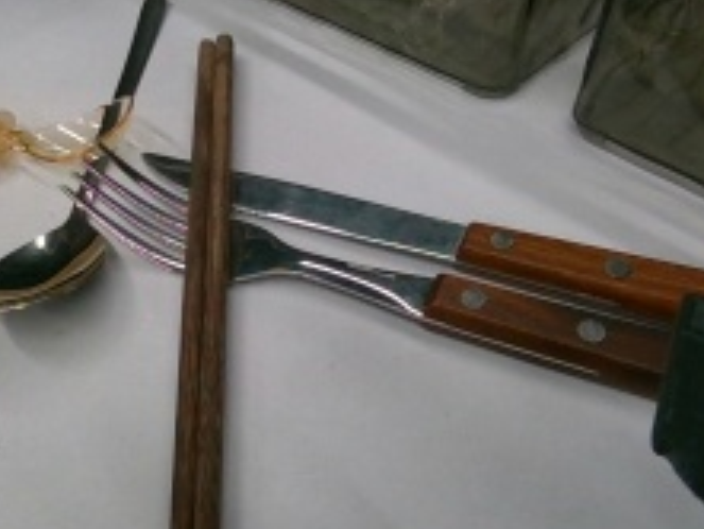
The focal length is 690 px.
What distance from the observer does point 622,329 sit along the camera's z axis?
16.5 cm

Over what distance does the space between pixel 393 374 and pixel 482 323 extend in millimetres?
24

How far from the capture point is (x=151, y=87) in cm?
24.7

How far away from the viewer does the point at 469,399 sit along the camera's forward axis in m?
0.16

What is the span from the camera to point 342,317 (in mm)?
178

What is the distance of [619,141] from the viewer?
0.21 meters

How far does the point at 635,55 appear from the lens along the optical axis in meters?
0.20

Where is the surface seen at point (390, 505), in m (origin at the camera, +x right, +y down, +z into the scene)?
(0.007, 0.050, 0.147)

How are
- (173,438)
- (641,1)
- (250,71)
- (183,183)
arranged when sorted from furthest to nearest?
1. (250,71)
2. (183,183)
3. (641,1)
4. (173,438)

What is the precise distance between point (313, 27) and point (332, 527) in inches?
7.61

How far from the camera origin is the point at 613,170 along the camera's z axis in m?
0.21

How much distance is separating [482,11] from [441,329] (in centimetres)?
10.4

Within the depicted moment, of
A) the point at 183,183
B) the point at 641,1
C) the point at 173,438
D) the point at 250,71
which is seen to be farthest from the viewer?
the point at 250,71

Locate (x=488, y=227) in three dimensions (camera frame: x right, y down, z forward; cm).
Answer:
(3.5, -1.0, 18.6)

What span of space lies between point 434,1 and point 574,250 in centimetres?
9.7

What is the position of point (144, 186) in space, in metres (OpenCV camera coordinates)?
(-0.065, -0.024, 0.209)

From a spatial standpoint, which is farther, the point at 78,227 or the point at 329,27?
the point at 329,27

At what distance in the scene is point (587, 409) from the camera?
162 mm

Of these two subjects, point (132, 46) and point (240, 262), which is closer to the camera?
point (240, 262)

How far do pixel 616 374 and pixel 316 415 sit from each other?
6.7 centimetres

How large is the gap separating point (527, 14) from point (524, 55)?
0.01 meters

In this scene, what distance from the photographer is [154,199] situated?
0.21m
